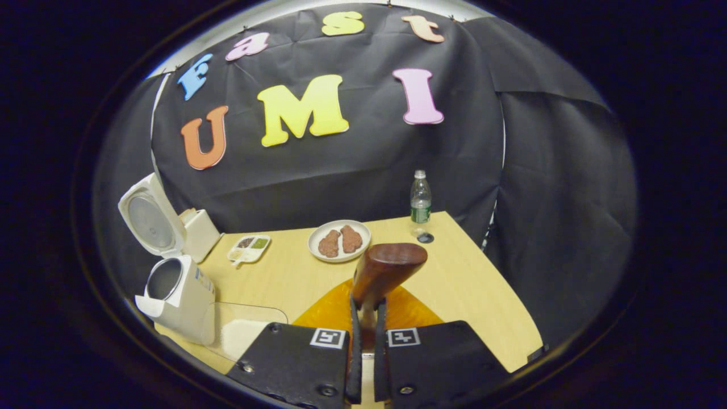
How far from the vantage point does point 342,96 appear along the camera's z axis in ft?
1.942

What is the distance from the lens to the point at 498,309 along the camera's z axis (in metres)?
0.252

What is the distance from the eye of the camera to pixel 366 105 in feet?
2.001

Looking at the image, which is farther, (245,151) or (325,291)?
(245,151)

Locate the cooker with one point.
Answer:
[174, 289]

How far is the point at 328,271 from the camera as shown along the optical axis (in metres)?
0.458

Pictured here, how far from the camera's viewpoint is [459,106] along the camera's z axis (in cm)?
61.4

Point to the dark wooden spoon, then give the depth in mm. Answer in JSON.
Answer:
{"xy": [389, 266], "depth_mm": 74}

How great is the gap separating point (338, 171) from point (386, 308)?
0.656 m

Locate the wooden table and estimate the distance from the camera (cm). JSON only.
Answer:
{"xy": [471, 296], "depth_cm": 31.2}

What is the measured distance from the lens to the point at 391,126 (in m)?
0.640

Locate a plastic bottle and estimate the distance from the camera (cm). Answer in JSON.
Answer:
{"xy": [420, 198], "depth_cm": 49.7}

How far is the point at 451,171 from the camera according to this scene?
0.739m

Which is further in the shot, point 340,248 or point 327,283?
point 340,248

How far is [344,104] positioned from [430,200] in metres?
0.520

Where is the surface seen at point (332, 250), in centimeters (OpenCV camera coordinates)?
(-9.6, 14.3, 52.8)

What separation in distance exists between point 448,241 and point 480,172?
0.498 meters

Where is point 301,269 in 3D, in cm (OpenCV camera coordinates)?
(-17.8, 19.8, 47.1)

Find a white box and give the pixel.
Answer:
(199,230)

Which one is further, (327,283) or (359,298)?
(327,283)

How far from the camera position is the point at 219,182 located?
24.56 inches

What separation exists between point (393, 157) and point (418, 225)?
328 mm
